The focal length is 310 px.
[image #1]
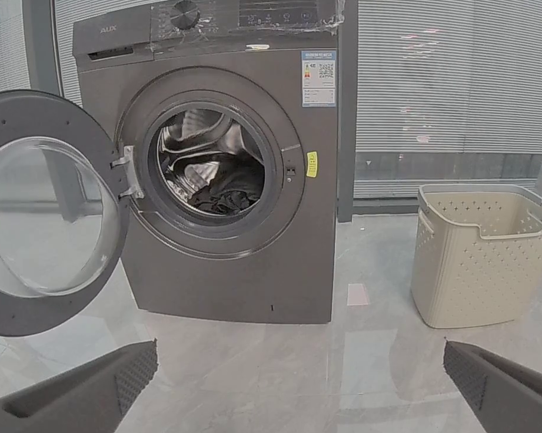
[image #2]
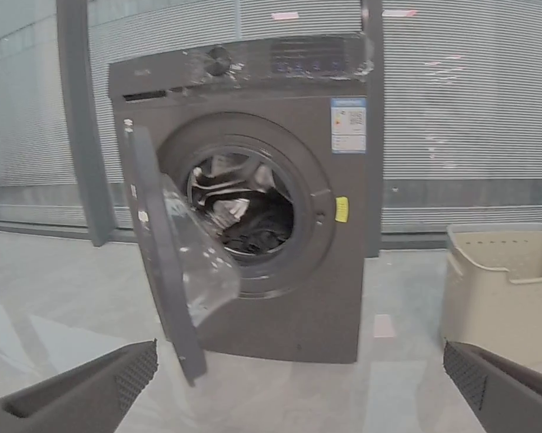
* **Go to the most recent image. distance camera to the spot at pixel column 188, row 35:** 126 cm
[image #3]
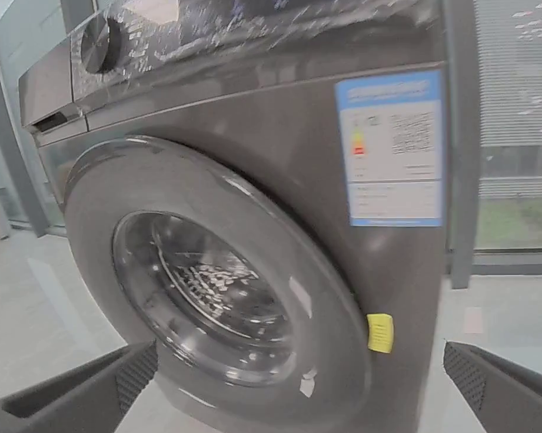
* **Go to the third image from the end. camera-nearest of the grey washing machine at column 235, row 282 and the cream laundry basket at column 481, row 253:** the cream laundry basket
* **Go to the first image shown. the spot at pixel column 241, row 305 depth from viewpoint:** 83 cm
